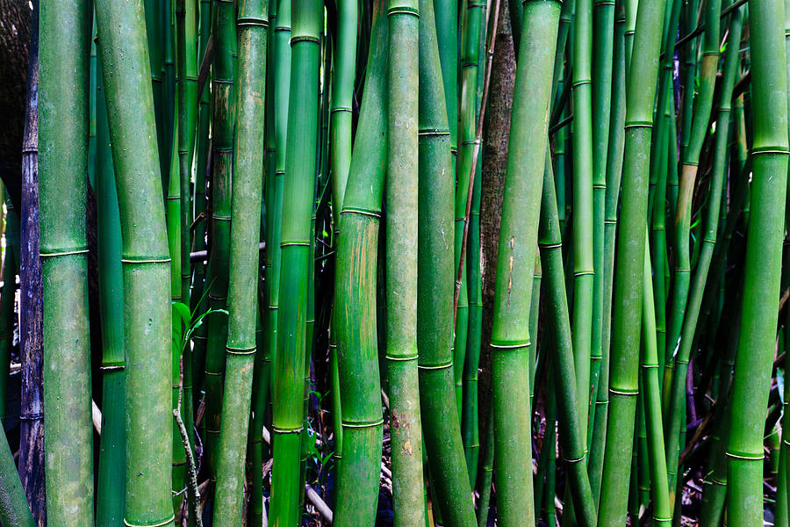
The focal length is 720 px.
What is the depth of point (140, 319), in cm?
111.3
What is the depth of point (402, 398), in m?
1.193
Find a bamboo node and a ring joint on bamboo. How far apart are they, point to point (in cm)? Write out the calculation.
Bamboo node: pixel (63, 253), depth: about 114.4 cm
Ring joint on bamboo: pixel (146, 261), depth: about 111.6 cm
Difference across the image: about 14.0 cm
Depth difference = 114.4 - 111.6 = 2.8 cm
Distance = sqrt(difference across the image^2 + depth difference^2) = sqrt(14.0^2 + 2.8^2) = 14.3 cm
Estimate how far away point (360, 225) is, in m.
1.194
